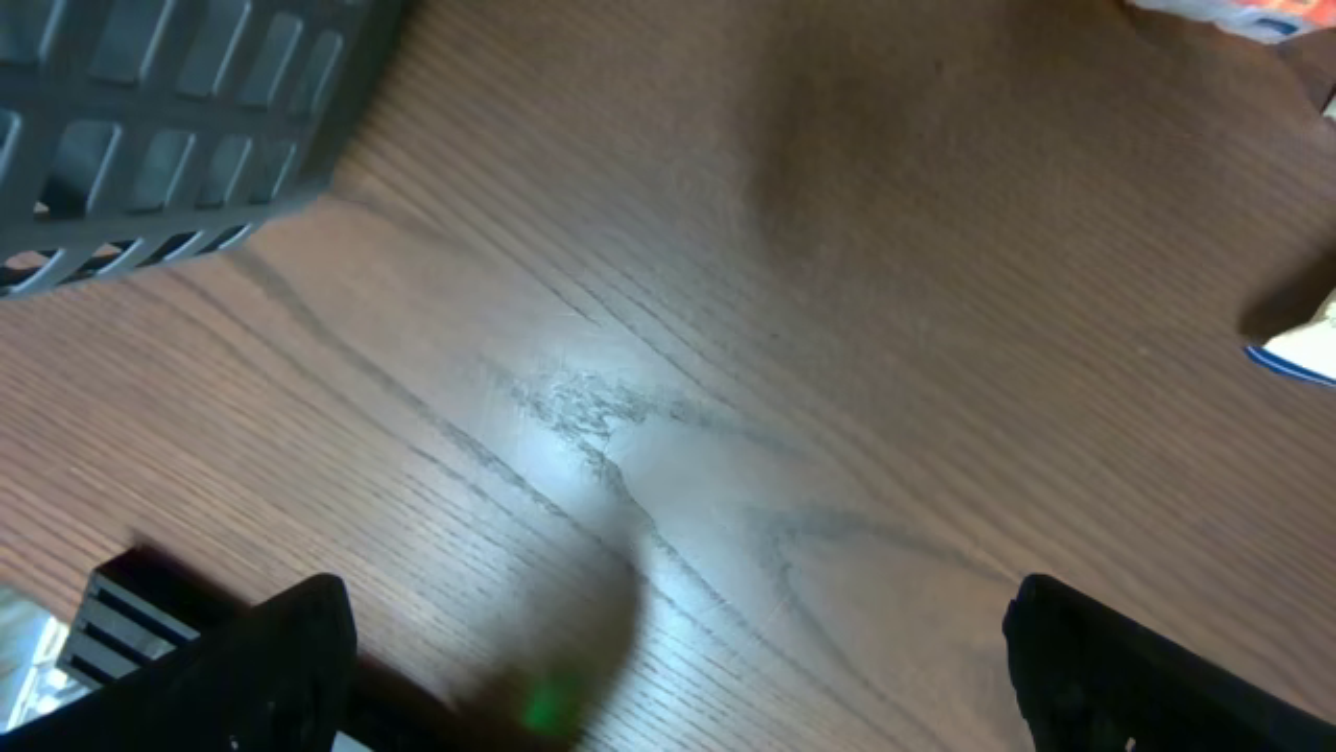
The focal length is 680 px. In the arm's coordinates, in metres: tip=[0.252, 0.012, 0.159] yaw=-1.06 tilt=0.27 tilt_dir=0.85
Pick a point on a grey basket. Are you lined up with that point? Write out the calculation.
Grey basket: pixel (182, 101)
Where the gripper would land: (710, 379)
Error right in the picture ~ -0.122 m
Error up in the picture ~ 0.082 m
Picture right, in the arm's axes = (cos(yaw), sin(yaw)) = (cos(-1.06), sin(-1.06)) = (0.489, -0.872)
Picture up, in the arm's axes = (-sin(yaw), cos(yaw)) = (0.872, 0.489)
Move = error right * picture right + error up * picture up = -0.122 * (0.489, -0.872) + 0.082 * (0.872, 0.489) = (0.012, 0.146) m
Target = tip + move = (0.252, 0.012) + (0.012, 0.146) = (0.264, 0.158) m
Length of the move = sqrt(0.012**2 + 0.146**2) = 0.146 m
Lined up (within 0.02 m)? 0.146 >= 0.02, so no
